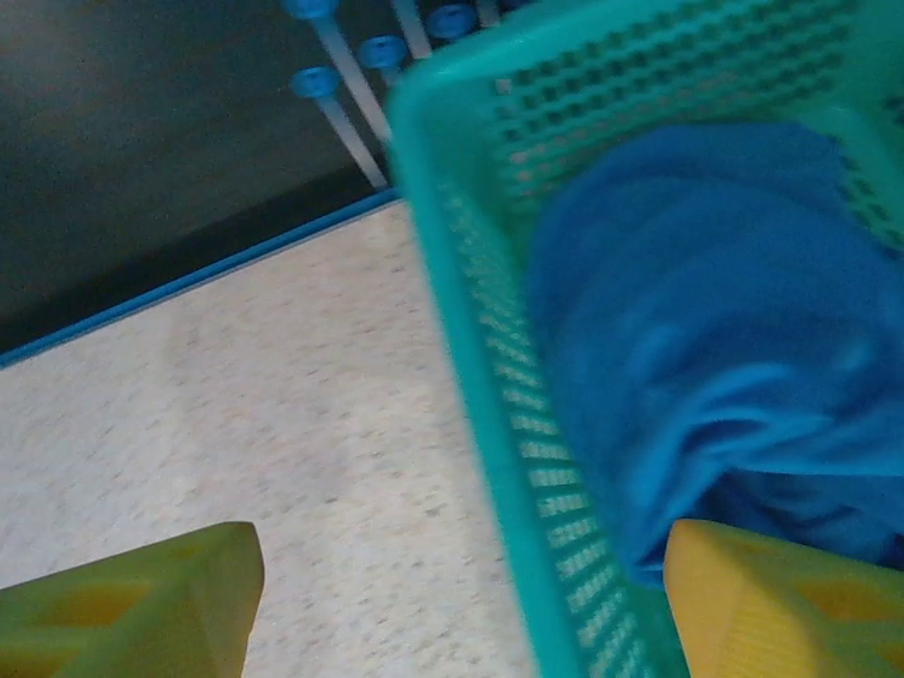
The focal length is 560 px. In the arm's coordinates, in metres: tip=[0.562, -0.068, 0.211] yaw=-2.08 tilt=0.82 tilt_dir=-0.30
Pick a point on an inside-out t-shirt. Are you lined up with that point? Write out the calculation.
Inside-out t-shirt: at (706, 325)
Where the gripper would land if it went straight down: (522, 543)
Gap right in the picture ~ 0.066 m
Gap up in the picture ~ 0.069 m
Picture right, in the arm's axes = (cos(yaw), sin(yaw)) = (cos(-2.08), sin(-2.08)) = (-0.487, -0.873)
Picture up, in the arm's axes = (-sin(yaw), cos(yaw)) = (0.873, -0.487)
Move = gap right * picture right + gap up * picture up = 0.066 * (-0.487, -0.873) + 0.069 * (0.873, -0.487) = (0.028, -0.091) m
New position = tip + move = (0.562, -0.068) + (0.028, -0.091) = (0.590, -0.159) m
Length of the move = sqrt(0.028**2 + (-0.091)**2) = 0.095 m
Lined up (within 0.02 m)? 0.095 >= 0.02, so no
